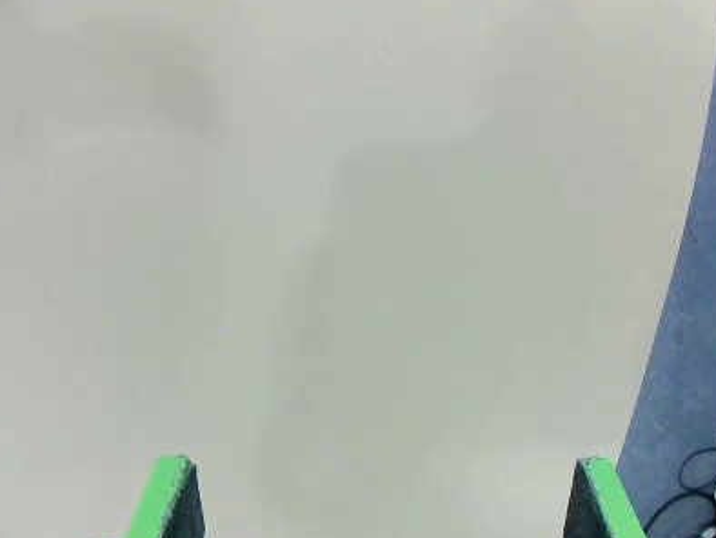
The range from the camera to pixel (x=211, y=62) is 31.2 cm.
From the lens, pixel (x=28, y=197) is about 30.5 cm away.
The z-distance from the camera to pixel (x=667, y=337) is 136.3 cm.
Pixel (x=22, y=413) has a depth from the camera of 31.4 cm.
